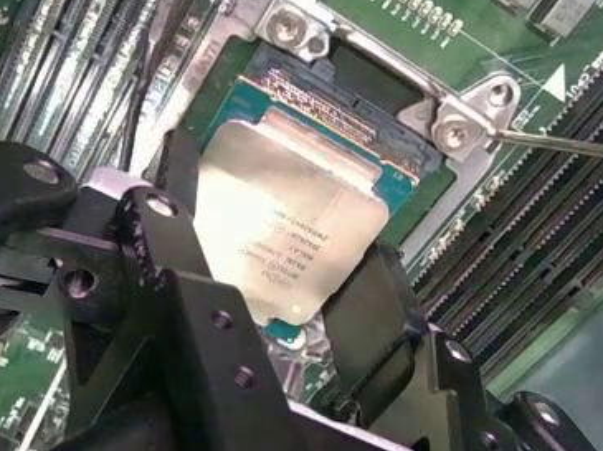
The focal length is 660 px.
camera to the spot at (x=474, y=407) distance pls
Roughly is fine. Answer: 104 millimetres
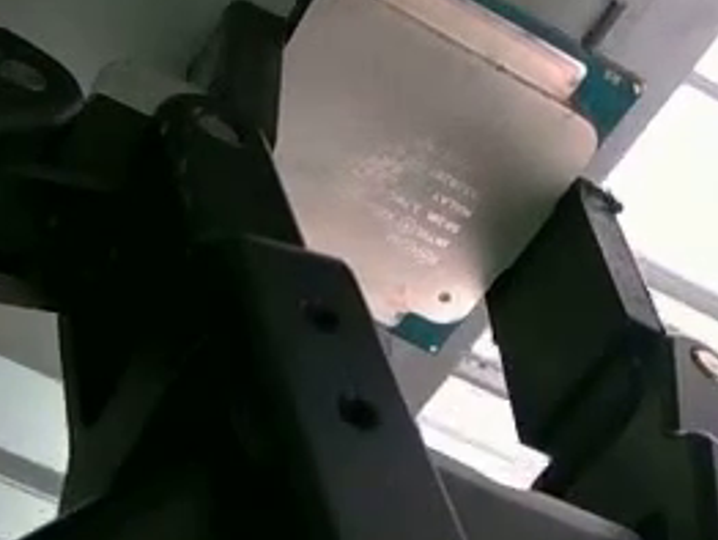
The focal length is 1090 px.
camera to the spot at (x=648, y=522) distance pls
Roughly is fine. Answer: 100 millimetres
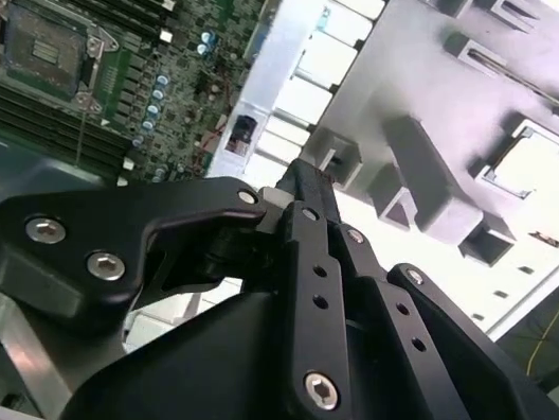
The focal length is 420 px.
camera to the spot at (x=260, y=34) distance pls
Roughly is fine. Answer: 208 millimetres
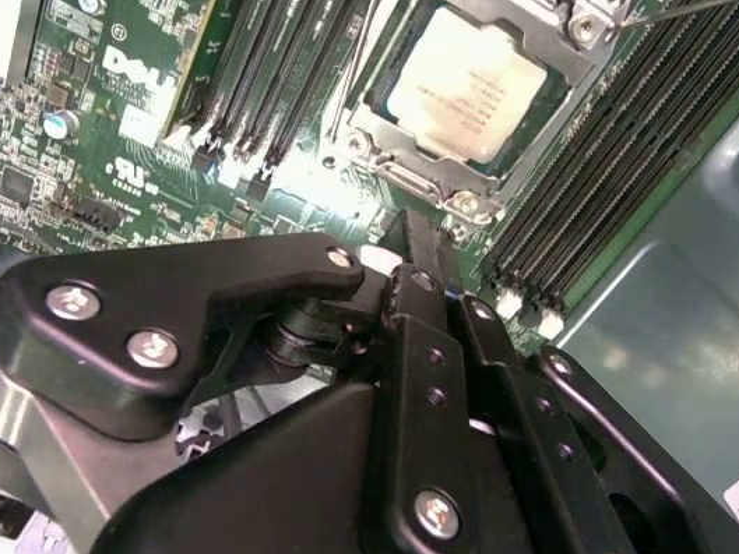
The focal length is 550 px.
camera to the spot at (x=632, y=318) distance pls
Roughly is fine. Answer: 204 millimetres
